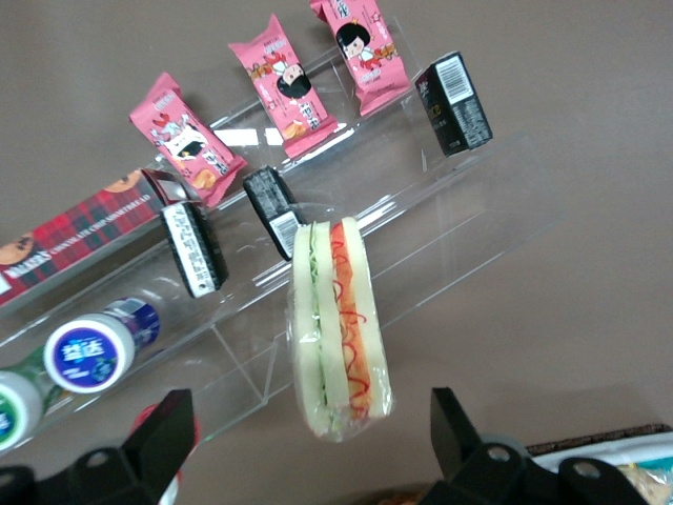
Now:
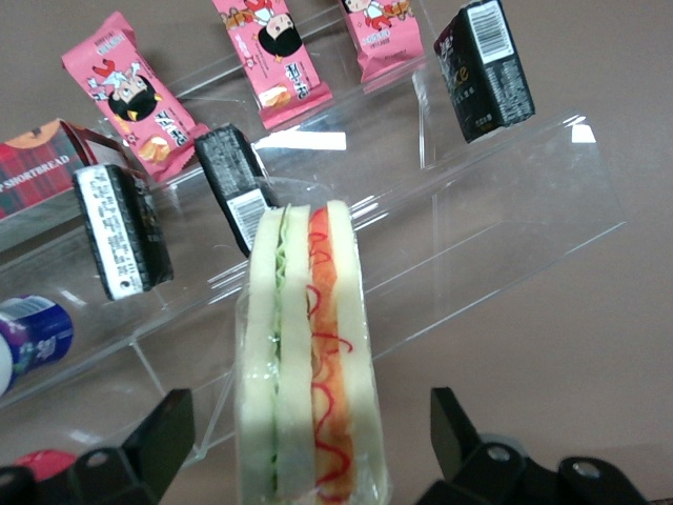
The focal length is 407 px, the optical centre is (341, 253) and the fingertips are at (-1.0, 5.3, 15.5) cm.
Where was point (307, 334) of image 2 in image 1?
[336, 312]
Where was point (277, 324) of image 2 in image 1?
[316, 307]
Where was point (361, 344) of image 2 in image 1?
[371, 317]
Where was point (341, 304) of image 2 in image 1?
[357, 291]
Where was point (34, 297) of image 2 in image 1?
[131, 299]
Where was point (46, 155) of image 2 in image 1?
[133, 195]
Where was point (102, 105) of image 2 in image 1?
[162, 149]
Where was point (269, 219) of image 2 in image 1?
[302, 234]
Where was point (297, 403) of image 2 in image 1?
[334, 355]
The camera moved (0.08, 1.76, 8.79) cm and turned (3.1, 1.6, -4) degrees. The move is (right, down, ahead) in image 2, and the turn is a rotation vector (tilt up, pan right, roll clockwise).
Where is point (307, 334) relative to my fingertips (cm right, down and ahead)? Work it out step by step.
Match in image 1: (336, 312)
Lens distortion: small
Corrected for the turn = (336, 312) rotated by (-3.1, -1.6, 4) degrees = (320, 334)
Parallax in x = 320 − 307 = 13 px
Pixels from centre = 320 − 341 = -21 px
Depth = (focal length × move right − pixels from centre × move ahead) ÷ parallax = (407 × 0.08 − (-21) × 8.79) ÷ 13 = (32.56 − (-184.59)) ÷ 13 = 217.15 ÷ 13 = 16.7 cm
Right of the camera = (x − centre x) × depth ÷ focal length = (307 − 341) × 16.7 ÷ 407 = -1.4 cm
Down from the camera = (y − centre y) × depth ÷ focal length = (334 − 253) × 16.7 ÷ 407 = 3.3 cm
From the fingertips = (right, down, depth) − fingertips = (-1.4, 3.3, 16.7) − (-1.0, 5.3, 15.5) = (-0.4, -2.0, 1.2) cm
Between the fingers? no
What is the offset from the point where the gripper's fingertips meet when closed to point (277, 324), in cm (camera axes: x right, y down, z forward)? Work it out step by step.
Match in image 1: (316, 307)
Lens distortion: small
Corrected for the turn = (316, 307) rotated by (-3.1, -1.6, 4) degrees = (300, 327)
Parallax in x = 300 − 277 = 23 px
Pixels from centre = 300 − 341 = -41 px
Depth = (focal length × move right − pixels from centre × move ahead) ÷ parallax = (407 × 0.08 − (-41) × 8.79) ÷ 23 = (32.56 − (-360.39)) ÷ 23 = 392.95 ÷ 23 = 17.1 cm
Right of the camera = (x − centre x) × depth ÷ focal length = (277 − 341) × 17.1 ÷ 407 = -2.7 cm
Down from the camera = (y − centre y) × depth ÷ focal length = (324 − 253) × 17.1 ÷ 407 = 3.0 cm
From the fingertips = (right, down, depth) − fingertips = (-2.7, 3.0, 17.1) − (-1.0, 5.3, 15.5) = (-1.7, -2.3, 1.6) cm
Between the fingers? no
